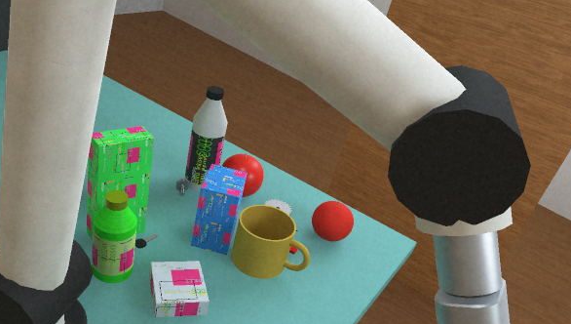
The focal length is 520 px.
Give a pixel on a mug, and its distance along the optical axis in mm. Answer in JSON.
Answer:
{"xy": [265, 252], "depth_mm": 777}

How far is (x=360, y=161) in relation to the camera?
211.9 centimetres

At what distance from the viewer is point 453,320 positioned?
0.436 meters

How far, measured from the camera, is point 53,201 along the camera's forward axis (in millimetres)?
458

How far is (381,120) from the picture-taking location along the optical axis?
0.401m

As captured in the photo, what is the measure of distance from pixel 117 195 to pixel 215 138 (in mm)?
268

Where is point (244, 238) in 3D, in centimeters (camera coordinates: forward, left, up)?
(78.2, 6.3, -11.6)

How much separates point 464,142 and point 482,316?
5.67 inches

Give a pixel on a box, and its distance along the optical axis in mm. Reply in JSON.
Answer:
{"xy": [120, 171], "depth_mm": 734}

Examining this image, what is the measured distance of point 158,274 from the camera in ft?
2.361

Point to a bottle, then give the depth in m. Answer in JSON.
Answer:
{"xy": [114, 239], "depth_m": 0.681}

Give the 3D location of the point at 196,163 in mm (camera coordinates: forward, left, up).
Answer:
(936, 163, -3)

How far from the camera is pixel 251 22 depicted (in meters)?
0.367

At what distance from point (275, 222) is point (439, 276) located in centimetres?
42.1

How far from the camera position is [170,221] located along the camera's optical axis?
87.1 centimetres

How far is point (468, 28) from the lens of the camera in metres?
1.757
